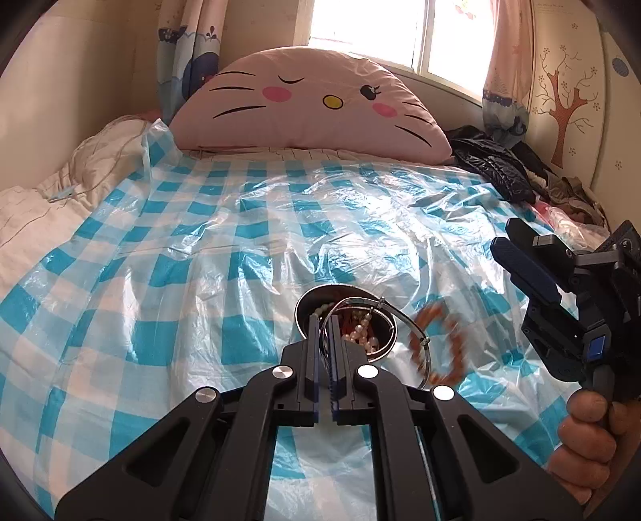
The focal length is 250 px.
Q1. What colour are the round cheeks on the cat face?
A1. Pink

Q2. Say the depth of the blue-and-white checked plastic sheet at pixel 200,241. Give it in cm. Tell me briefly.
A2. About 34.9 centimetres from the camera.

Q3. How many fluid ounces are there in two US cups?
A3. There are 16 US fluid ounces in two US cups.

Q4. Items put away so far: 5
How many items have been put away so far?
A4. 5 items

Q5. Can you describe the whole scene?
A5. A bed beside a bright window is covered with a shiny checked plastic sheet, with a big cat-face cushion at the far end. Black gripper jaws reach towards a small round container holding beads, with a metal ring at its rim and a brownish coiled band beside it. A hand holds a black device at the right edge.

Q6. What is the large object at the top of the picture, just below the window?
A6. A cat-face pillow

